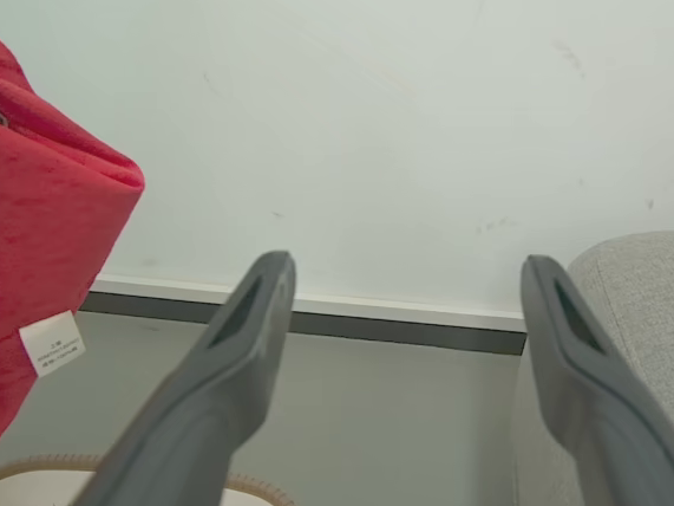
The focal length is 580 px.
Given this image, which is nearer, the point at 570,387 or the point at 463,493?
the point at 570,387

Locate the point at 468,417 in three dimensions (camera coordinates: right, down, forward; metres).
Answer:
(0.170, 0.216, 0.741)

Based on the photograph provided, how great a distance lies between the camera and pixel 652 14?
1.891 feet

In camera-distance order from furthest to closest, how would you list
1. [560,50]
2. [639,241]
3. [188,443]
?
[560,50] → [639,241] → [188,443]

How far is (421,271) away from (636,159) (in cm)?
31.8

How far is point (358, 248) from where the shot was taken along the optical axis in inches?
31.74

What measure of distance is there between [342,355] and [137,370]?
11.16 inches

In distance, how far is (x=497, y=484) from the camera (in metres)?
0.650

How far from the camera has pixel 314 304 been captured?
2.807 ft

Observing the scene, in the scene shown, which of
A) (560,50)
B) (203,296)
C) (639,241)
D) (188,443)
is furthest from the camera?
(203,296)

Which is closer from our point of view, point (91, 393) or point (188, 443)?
point (188, 443)

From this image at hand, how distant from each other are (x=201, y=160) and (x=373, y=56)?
0.898 ft

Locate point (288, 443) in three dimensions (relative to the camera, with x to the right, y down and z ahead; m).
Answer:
(-0.058, 0.233, 0.722)

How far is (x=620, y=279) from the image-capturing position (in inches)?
16.22

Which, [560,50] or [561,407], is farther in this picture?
[560,50]

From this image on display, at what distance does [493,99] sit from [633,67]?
0.529 feet

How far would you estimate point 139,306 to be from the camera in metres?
0.932

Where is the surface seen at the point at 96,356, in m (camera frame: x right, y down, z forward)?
(-0.340, 0.147, 0.871)

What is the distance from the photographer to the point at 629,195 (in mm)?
681

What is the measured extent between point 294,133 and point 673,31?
46.1cm

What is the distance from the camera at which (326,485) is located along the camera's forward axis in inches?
26.31

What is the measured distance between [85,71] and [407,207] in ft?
1.454

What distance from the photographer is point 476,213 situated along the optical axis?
74.1 centimetres
